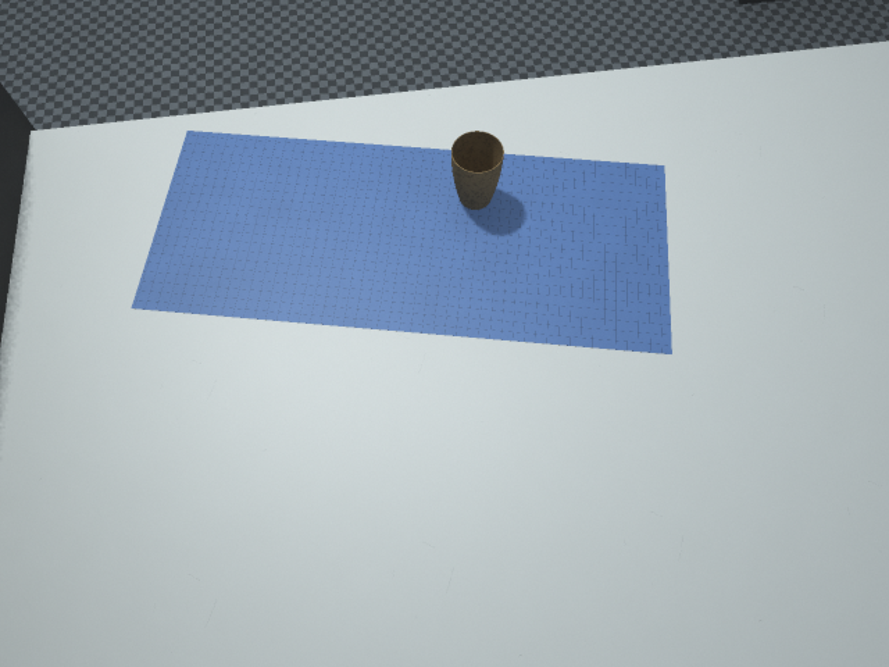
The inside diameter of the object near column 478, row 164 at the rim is 6 centimetres.
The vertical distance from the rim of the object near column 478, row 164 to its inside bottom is 9 centimetres.
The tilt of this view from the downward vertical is 26°.
